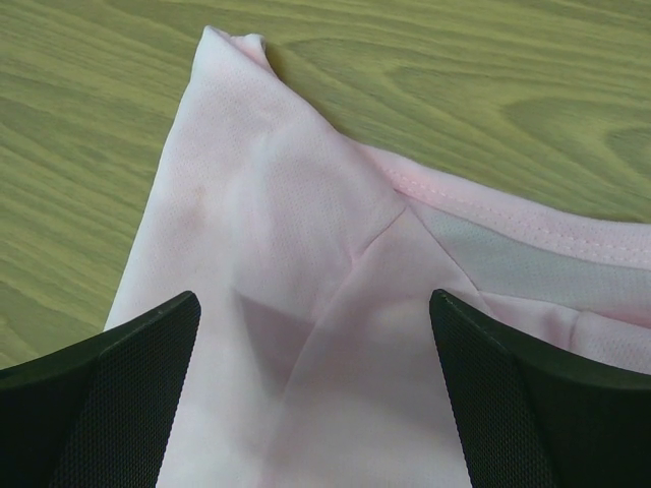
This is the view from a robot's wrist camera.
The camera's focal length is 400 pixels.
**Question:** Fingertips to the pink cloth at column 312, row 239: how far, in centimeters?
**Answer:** 2.7cm

